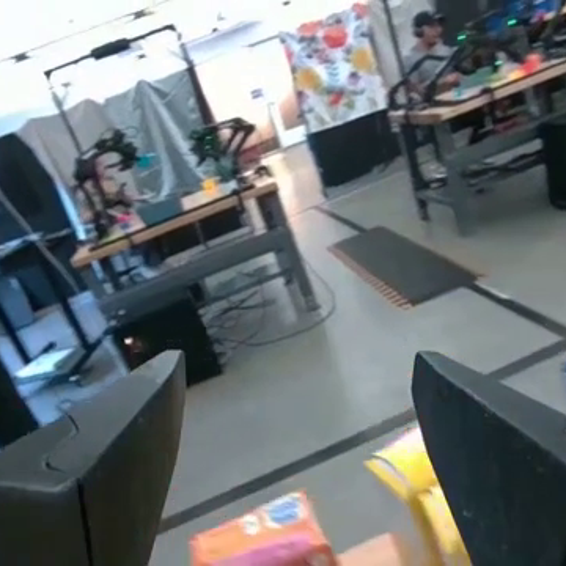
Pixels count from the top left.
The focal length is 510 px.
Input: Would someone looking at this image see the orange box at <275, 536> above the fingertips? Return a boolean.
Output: false
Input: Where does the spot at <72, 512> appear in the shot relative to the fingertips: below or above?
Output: below
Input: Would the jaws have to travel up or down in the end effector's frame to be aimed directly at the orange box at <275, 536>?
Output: down
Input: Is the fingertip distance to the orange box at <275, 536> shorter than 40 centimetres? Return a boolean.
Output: true
